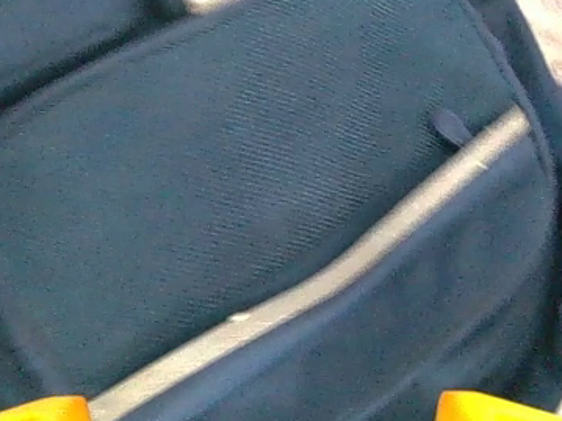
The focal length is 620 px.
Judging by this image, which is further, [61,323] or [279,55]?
[279,55]

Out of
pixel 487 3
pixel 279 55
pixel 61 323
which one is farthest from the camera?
pixel 487 3

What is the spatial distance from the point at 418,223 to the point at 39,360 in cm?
15.4

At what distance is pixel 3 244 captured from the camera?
0.642 ft

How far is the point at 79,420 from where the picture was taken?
0.09 meters

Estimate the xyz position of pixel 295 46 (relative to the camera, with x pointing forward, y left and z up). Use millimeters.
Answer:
(253, -6, 68)

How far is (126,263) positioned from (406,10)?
6.81 inches

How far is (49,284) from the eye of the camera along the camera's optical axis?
0.20 m

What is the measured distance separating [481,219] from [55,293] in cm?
18.1

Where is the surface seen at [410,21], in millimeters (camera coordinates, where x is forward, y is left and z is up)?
(282, -59, 87)

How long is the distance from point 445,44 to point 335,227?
11.1cm

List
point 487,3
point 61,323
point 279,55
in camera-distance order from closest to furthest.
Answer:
point 61,323
point 279,55
point 487,3

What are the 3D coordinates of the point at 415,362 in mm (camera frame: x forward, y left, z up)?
(250, -54, -61)

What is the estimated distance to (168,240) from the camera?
215 millimetres

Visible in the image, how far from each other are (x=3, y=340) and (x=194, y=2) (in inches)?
5.80

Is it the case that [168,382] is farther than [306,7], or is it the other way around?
[306,7]

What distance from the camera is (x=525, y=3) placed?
446 millimetres

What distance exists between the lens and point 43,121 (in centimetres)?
20.6

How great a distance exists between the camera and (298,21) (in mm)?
256

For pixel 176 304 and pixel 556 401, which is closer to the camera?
pixel 176 304

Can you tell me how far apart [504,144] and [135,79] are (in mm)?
171

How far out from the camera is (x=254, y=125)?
0.24 metres

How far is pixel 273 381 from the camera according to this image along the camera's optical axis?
21.9 centimetres
